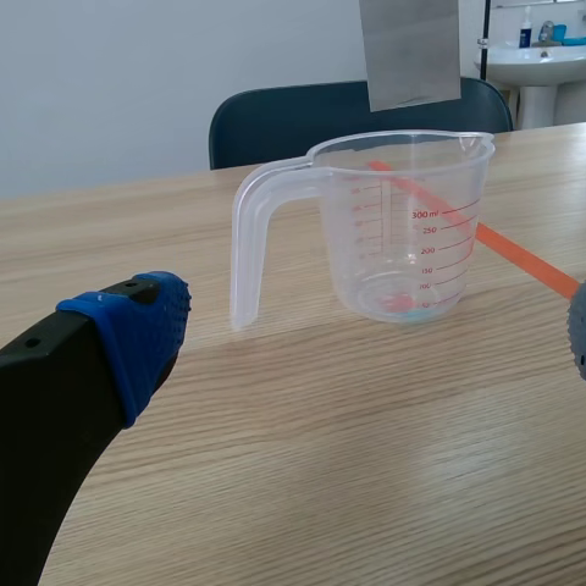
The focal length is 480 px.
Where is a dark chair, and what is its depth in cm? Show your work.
Location: (342, 116)
Edges: (209, 133), (501, 95)
Size in pixels = √((501 − 209)² + (133 − 95)²) = 294 px
Actual size ≈ 42.1 cm
Depth = focal length × actual size ÷ size in pixels = 480 × 42.1 ÷ 294 = 68.7 cm
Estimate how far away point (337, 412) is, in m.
0.208
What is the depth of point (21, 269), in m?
0.366
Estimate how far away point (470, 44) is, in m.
1.997
